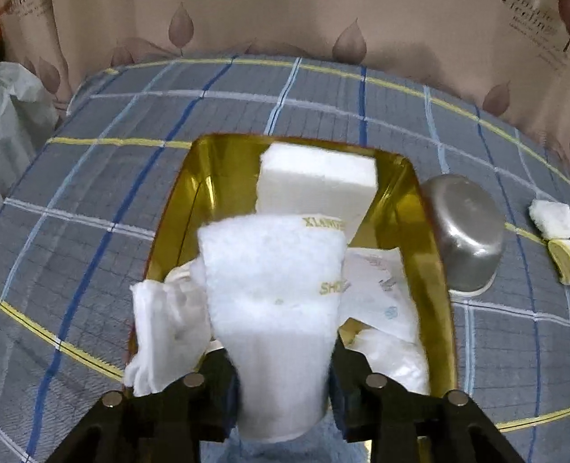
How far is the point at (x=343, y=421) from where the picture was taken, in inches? 2.5
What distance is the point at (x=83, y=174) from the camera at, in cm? 23.9
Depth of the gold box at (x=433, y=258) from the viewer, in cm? 16.1
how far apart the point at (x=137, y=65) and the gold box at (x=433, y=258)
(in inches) 21.5
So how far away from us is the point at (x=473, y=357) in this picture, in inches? 6.5
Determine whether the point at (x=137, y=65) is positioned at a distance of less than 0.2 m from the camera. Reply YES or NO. NO
